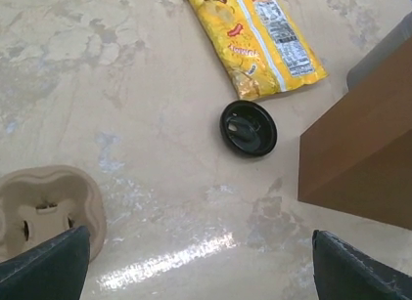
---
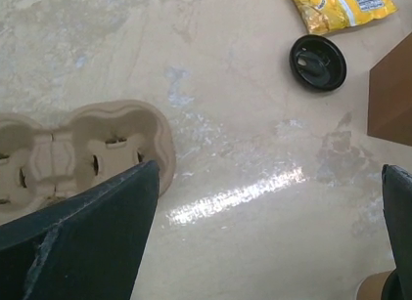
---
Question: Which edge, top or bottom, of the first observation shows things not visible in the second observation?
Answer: Top.

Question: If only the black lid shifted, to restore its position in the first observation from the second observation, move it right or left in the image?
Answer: Left.

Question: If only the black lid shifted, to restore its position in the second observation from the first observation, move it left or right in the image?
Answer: Right.

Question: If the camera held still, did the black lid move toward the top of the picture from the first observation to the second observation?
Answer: Yes.

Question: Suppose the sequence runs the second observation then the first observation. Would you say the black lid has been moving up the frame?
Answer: No.

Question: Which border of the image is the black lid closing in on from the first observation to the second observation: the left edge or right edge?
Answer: Right edge.

